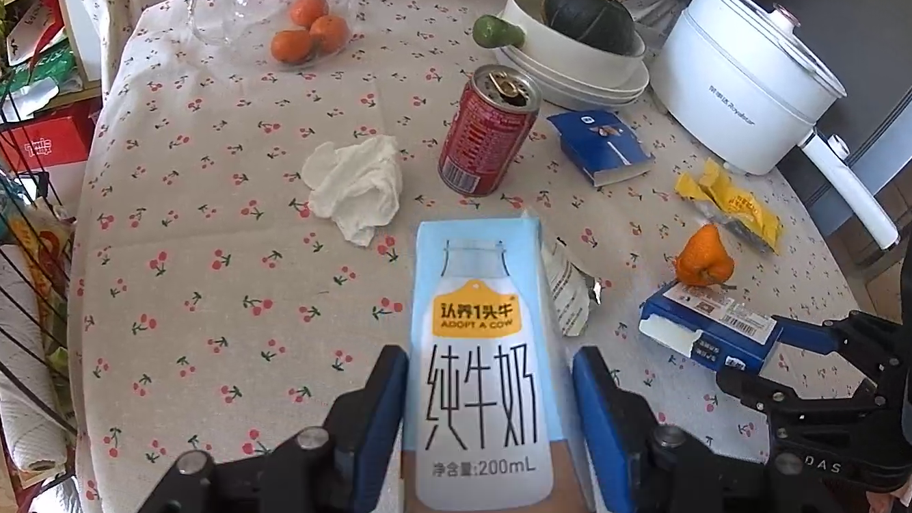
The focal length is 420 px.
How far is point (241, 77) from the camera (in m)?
0.31
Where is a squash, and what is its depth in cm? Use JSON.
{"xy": [577, 8], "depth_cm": 35.1}
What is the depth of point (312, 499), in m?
0.06
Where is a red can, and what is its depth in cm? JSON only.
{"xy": [501, 100], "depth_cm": 25.0}
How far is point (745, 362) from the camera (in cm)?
21.3
